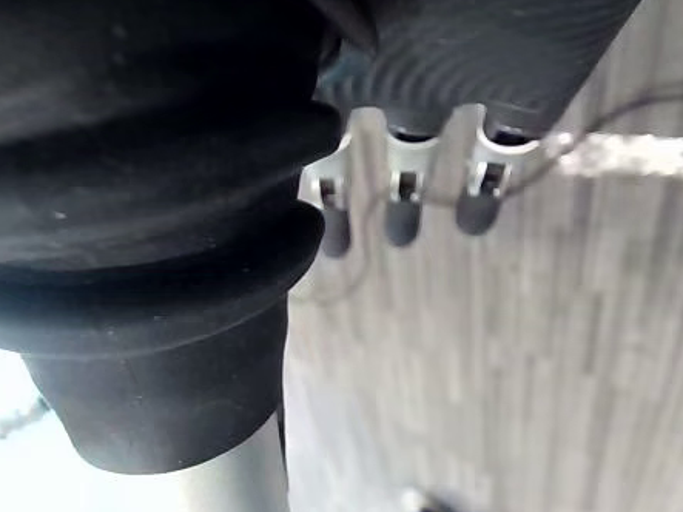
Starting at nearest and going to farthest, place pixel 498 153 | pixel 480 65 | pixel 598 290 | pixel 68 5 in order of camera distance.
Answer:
1. pixel 68 5
2. pixel 480 65
3. pixel 498 153
4. pixel 598 290

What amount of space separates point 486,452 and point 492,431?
3.54 inches

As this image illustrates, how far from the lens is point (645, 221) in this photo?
0.61 metres

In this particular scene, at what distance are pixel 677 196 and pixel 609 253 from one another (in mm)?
123

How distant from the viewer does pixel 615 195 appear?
626 millimetres

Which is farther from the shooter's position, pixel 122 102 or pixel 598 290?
pixel 598 290

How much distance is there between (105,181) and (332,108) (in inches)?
0.99

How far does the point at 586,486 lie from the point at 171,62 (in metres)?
1.11

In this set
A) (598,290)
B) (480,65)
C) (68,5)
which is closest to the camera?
(68,5)

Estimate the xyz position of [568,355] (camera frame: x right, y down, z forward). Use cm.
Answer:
(39.8, 17.5, 79.1)

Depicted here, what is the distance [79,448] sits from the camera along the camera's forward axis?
0.06 metres

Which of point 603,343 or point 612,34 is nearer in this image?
point 612,34

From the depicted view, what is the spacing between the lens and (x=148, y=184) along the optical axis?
0.134ft

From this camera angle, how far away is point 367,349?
1.30 m

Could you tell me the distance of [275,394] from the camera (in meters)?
0.07

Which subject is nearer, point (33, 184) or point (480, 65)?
point (33, 184)

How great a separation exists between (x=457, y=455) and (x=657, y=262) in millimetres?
797

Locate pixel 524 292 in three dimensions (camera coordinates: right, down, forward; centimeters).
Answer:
(32.3, 6.4, 80.3)

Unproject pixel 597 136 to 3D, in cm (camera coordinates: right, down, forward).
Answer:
(34.2, -16.0, 61.4)

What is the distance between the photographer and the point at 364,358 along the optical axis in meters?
1.34

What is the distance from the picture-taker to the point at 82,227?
0.139 ft

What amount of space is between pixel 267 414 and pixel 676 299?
731 millimetres

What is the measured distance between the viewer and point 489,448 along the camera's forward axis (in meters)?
1.08
